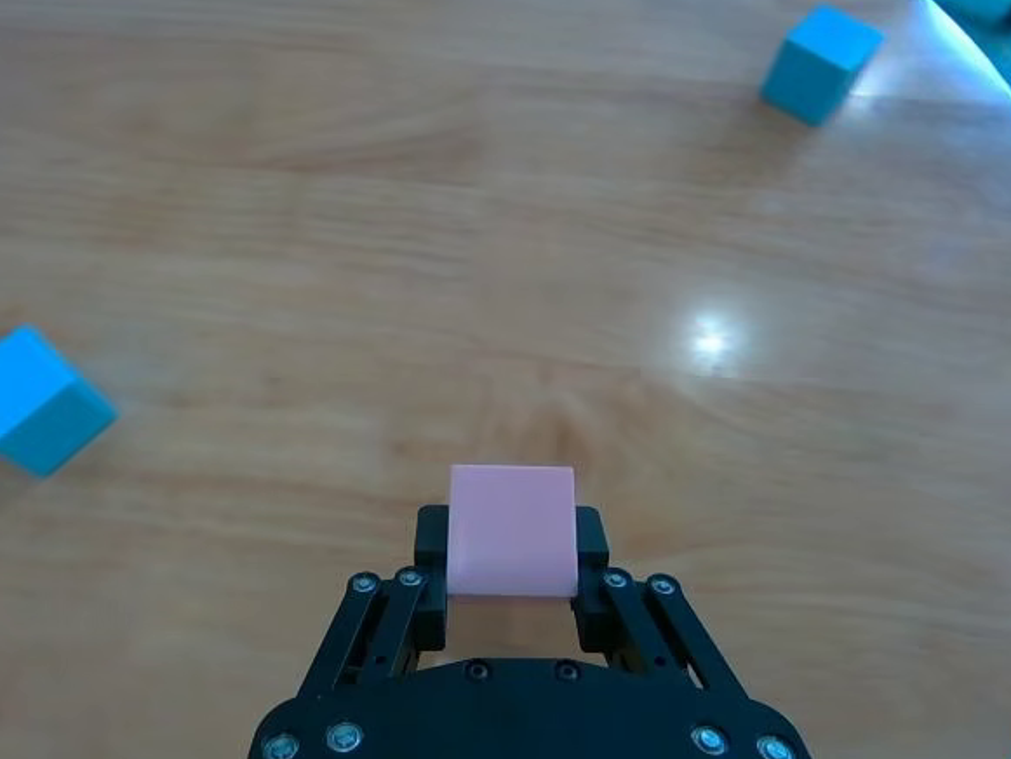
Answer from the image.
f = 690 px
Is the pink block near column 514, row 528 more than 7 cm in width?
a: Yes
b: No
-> b
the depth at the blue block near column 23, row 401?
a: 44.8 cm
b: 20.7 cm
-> b
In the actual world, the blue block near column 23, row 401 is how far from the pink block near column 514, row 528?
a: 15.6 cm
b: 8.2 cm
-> a
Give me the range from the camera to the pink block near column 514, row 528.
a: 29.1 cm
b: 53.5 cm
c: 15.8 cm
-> c
